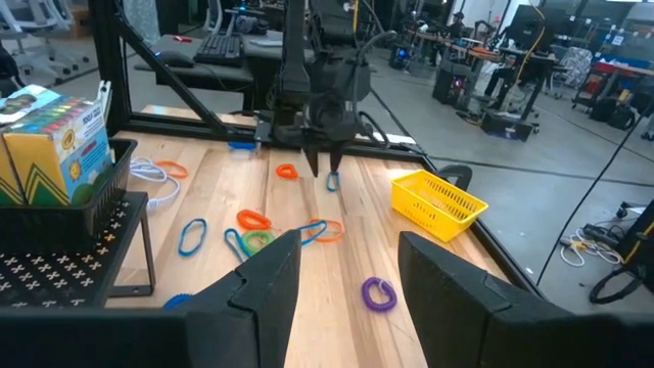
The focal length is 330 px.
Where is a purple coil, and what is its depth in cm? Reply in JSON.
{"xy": [386, 306], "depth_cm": 42.6}
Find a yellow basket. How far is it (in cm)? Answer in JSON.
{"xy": [436, 215], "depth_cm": 56.8}
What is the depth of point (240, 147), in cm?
74.8
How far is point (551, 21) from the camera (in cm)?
359.2
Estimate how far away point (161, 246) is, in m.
0.455
